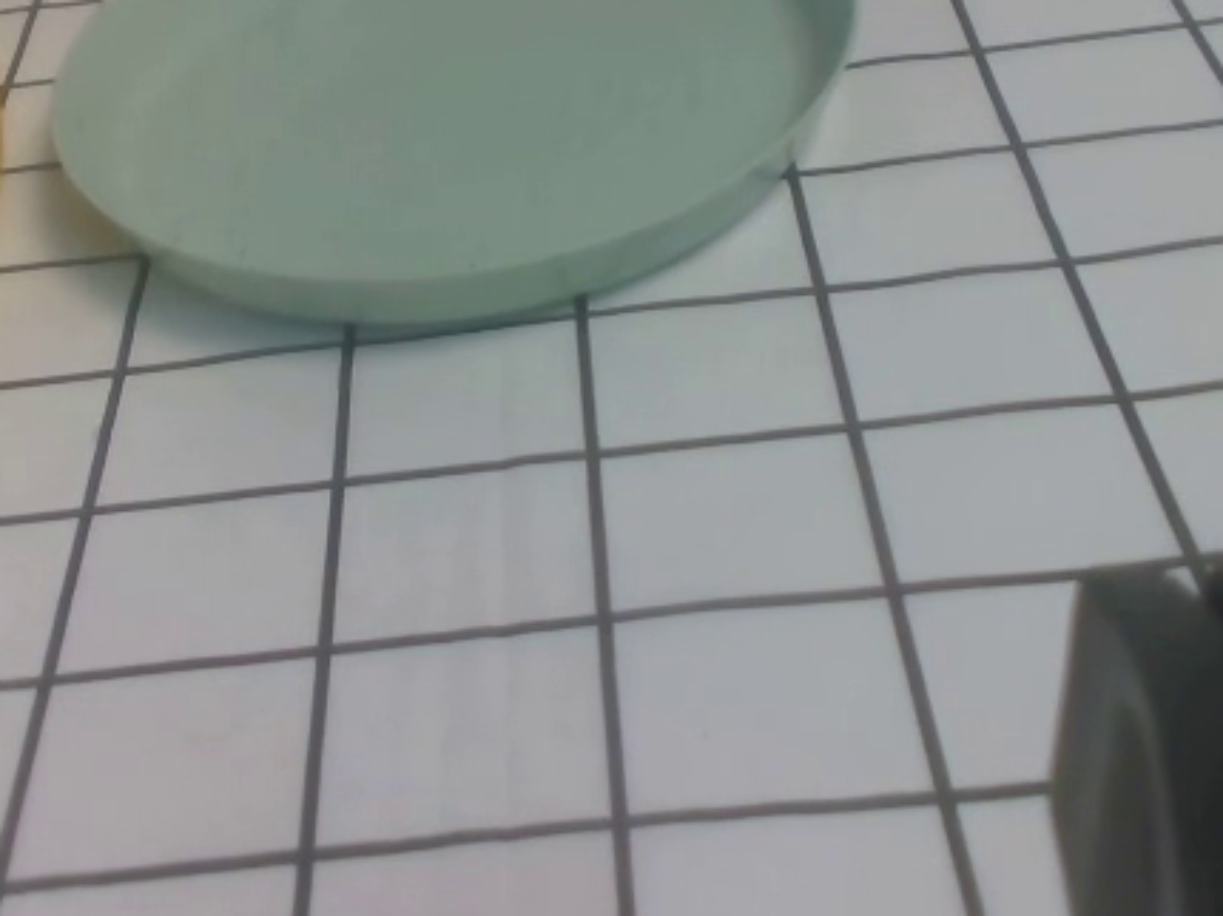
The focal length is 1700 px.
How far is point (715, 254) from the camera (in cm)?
33.9
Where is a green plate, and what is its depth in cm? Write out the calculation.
Position in the image: (476, 81)
Opposite edges: (54, 130), (848, 42)
Apparent size = sqrt((848 - 54)^2 + (130 - 42)^2) = 799 px
Real size ≈ 17.3 cm
Depth = focal length * real size / apparent size = 1700 * 17.3 / 799 = 36.8 cm
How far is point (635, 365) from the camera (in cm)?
31.9
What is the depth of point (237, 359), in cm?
33.6
